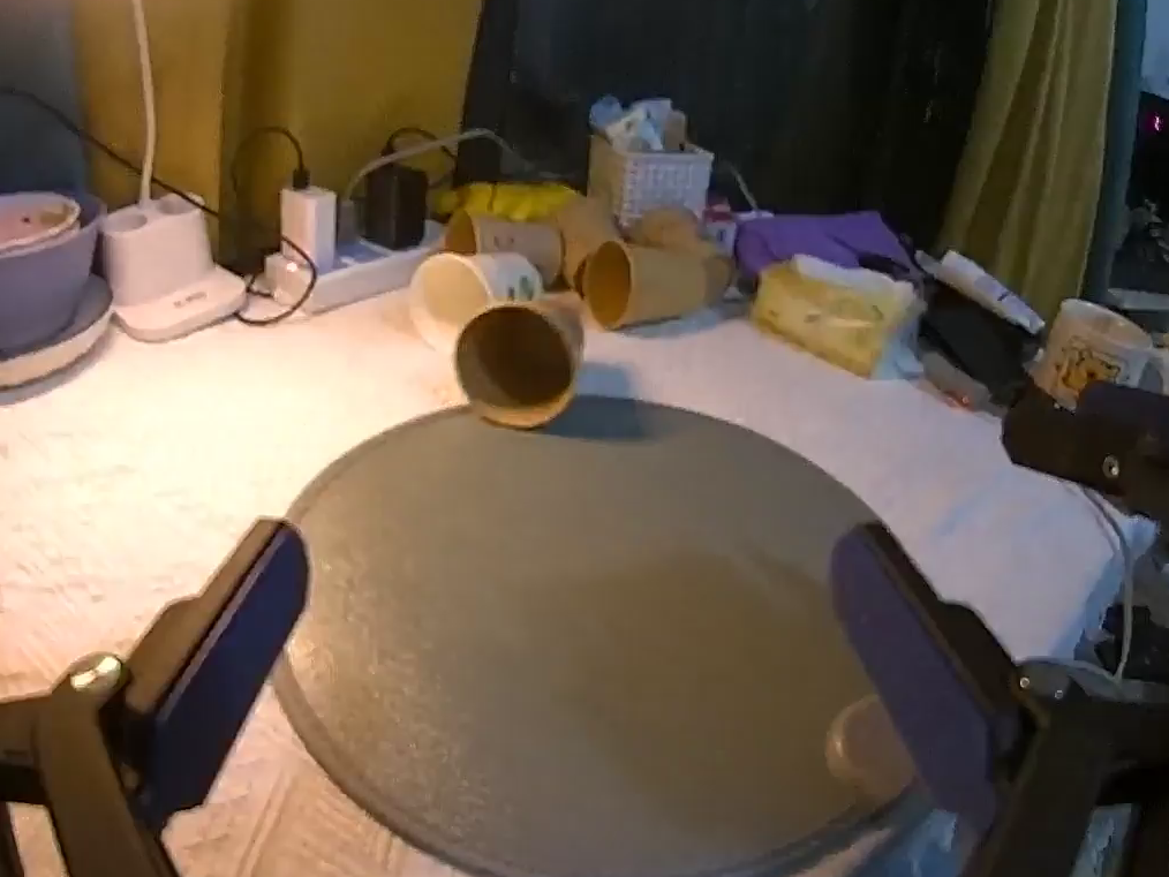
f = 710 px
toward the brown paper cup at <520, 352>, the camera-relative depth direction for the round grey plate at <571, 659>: farther
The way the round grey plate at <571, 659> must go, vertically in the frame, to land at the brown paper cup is up.
